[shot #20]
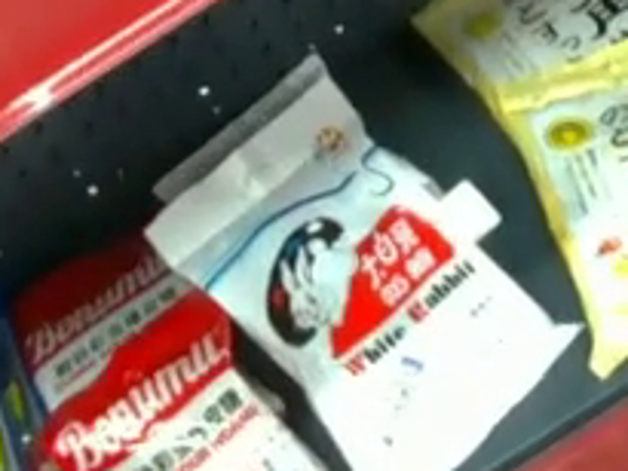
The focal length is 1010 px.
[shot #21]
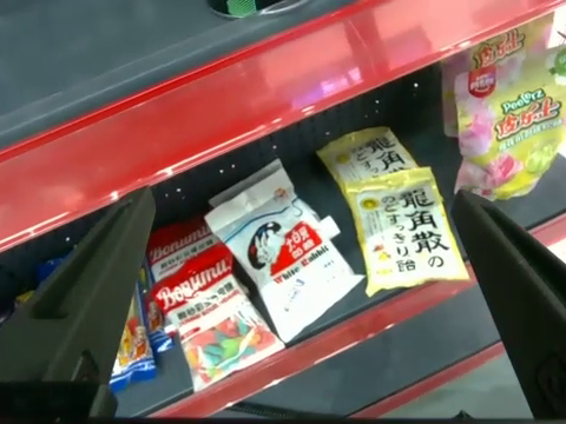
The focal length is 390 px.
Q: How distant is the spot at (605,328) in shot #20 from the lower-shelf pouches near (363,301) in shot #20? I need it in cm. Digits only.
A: 11.9
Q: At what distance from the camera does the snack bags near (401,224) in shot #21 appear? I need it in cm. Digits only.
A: 54.0
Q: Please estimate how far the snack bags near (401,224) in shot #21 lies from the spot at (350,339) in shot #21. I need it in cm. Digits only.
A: 17.1
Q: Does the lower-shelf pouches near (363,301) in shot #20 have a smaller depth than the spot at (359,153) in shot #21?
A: yes
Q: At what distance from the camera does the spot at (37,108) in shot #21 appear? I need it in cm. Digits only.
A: 17.2
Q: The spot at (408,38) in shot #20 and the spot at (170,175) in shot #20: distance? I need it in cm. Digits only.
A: 17.7
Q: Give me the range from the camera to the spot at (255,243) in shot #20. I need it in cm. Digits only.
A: 55.3
